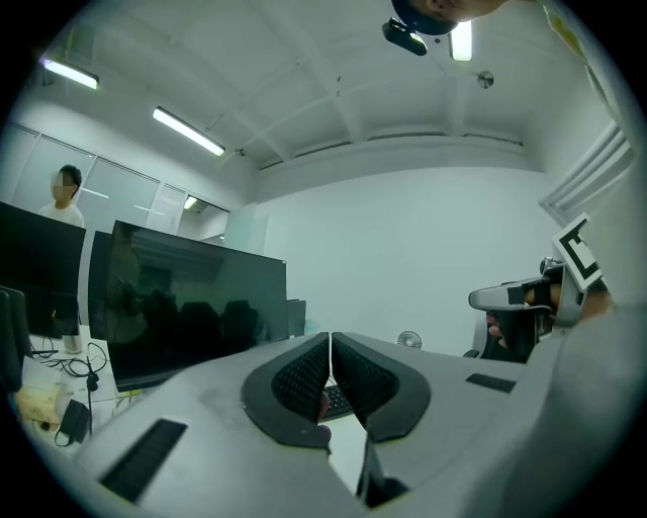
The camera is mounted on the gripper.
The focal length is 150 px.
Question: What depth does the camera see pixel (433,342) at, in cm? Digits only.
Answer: 116.4

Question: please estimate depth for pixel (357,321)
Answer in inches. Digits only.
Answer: 60.0

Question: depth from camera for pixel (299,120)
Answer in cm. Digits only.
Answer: 193.2

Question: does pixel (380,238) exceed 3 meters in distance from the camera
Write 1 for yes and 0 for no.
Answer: 0

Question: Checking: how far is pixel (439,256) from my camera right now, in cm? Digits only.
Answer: 129.6

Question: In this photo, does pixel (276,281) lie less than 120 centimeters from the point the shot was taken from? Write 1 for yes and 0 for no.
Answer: 1

